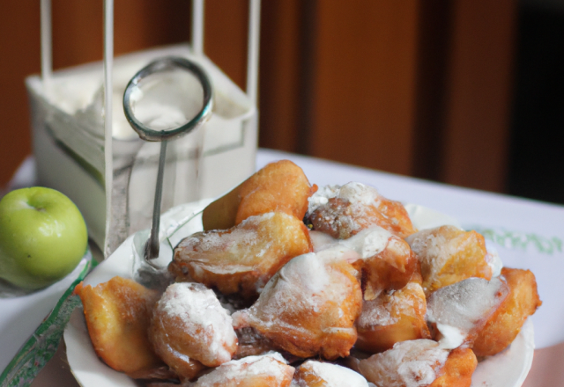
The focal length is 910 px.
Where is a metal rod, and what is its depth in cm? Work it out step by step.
Pixel: (156, 208)
Endpoints: (151, 259), (164, 140)
Size in pixels = sqrt((164 - 151)^2 + (259 - 140)^2) = 120 px
Real size ≈ 7.9 cm
Depth = focal length * real size / size in pixels = 910 * 7.9 / 120 = 59.9 cm
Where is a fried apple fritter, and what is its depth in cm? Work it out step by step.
Pixel: (241, 252)
Endpoints: (172, 272), (307, 235)
Size in pixels = sqrt((307 - 172)^2 + (272 - 235)^2) = 140 px
Real size ≈ 8.4 cm
Depth = focal length * real size / size in pixels = 910 * 8.4 / 140 = 54.6 cm
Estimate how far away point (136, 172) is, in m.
0.724
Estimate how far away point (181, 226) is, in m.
0.623
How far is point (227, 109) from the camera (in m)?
0.826
